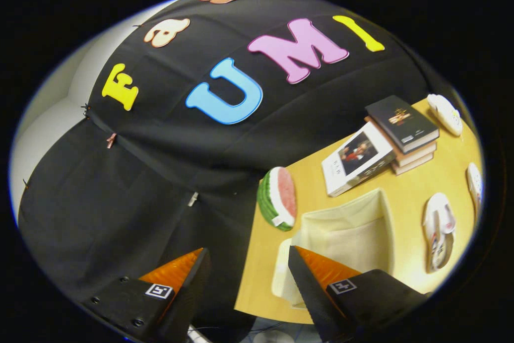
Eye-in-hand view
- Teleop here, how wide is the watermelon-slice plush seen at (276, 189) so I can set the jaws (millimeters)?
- About 148mm.
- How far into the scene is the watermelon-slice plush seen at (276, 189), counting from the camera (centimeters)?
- About 60.3cm.
